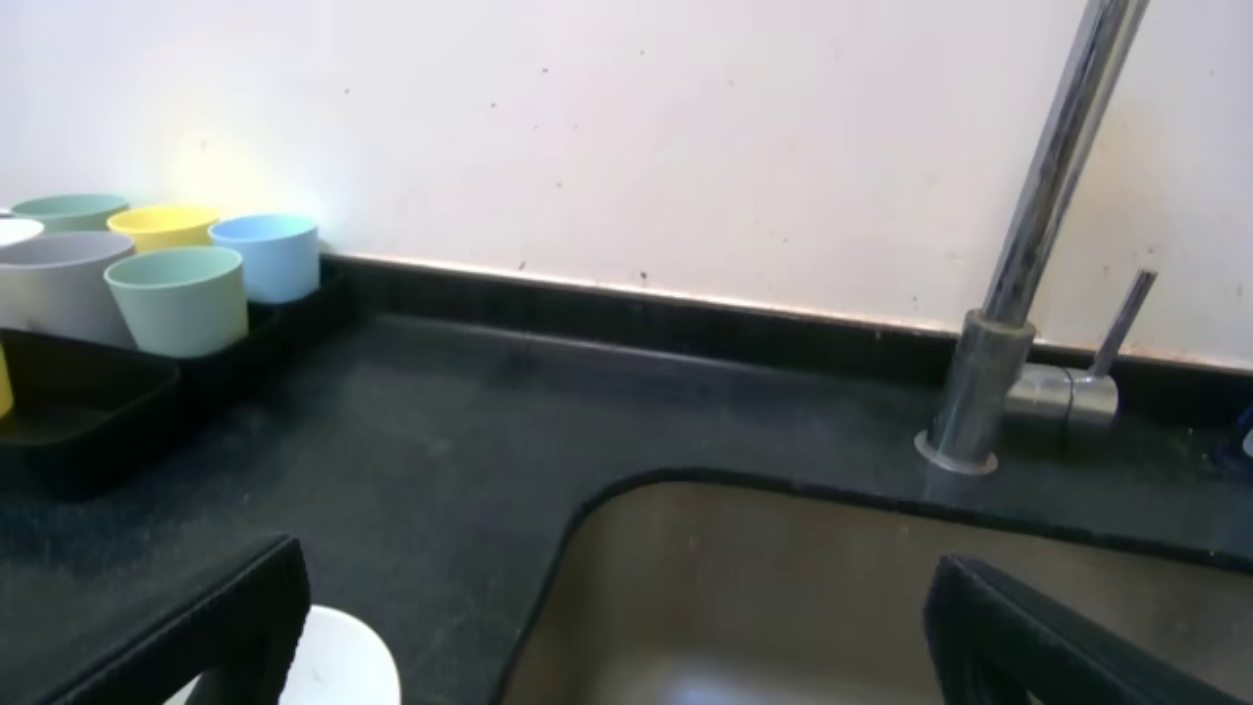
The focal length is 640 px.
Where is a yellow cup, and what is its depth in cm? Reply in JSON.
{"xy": [163, 226], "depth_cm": 50.2}
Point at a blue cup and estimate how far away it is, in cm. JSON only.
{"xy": [271, 237], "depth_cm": 45.6}
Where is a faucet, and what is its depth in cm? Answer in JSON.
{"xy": [989, 388], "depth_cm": 35.5}
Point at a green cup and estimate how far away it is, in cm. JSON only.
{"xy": [171, 310], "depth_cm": 38.1}
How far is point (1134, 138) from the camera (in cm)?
39.0
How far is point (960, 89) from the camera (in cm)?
39.8
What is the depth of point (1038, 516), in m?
0.343
